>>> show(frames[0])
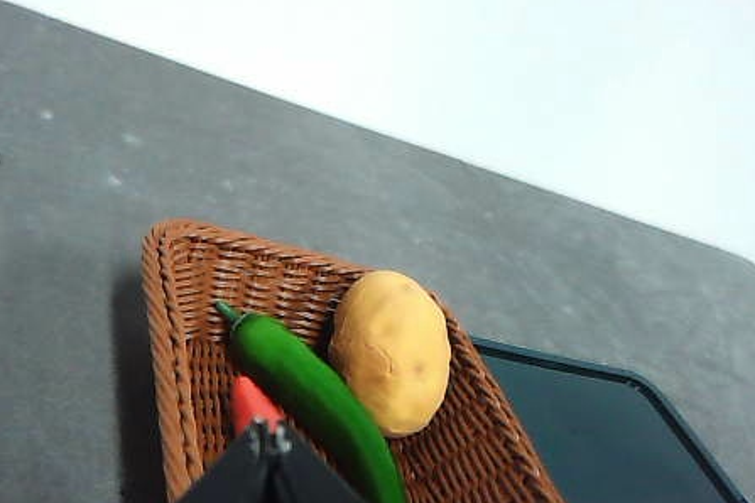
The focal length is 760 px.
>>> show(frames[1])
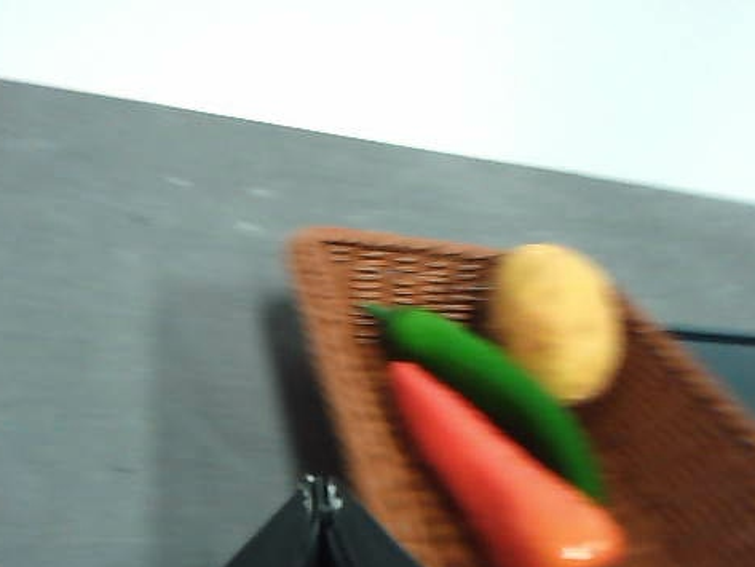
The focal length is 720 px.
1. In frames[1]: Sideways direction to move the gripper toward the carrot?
Right.
